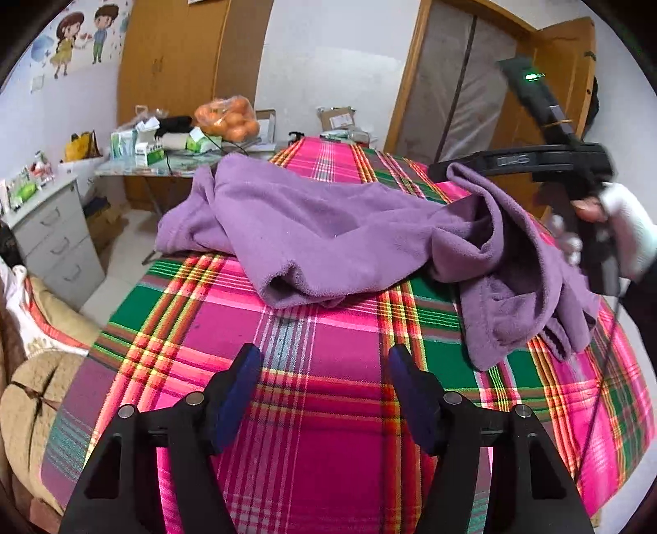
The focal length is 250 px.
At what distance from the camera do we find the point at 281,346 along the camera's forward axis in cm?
13.4

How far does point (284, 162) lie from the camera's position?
1.199 ft

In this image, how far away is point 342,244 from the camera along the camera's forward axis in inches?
7.19

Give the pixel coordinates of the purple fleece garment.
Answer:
(328, 234)

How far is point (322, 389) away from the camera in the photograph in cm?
11.9

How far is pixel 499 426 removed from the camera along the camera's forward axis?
0.060 meters

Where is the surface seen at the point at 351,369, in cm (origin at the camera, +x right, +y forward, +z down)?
(1.4, 13.1, 4.7)

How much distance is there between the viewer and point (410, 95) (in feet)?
4.143

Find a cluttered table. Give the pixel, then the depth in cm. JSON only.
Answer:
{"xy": [172, 164], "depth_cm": 66.5}

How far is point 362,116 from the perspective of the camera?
1.388 m

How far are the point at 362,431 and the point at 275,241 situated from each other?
0.339ft

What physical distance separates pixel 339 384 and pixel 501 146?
2002 millimetres

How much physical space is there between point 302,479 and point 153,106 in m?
1.692

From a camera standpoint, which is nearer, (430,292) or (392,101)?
(430,292)

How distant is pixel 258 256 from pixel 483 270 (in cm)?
14.5

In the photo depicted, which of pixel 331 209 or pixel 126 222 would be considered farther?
pixel 126 222

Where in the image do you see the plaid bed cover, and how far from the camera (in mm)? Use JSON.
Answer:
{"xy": [311, 410], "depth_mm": 110}

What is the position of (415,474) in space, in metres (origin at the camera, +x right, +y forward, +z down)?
(0.042, 0.090, 0.091)

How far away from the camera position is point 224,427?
0.224 ft

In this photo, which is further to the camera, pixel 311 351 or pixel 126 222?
pixel 126 222
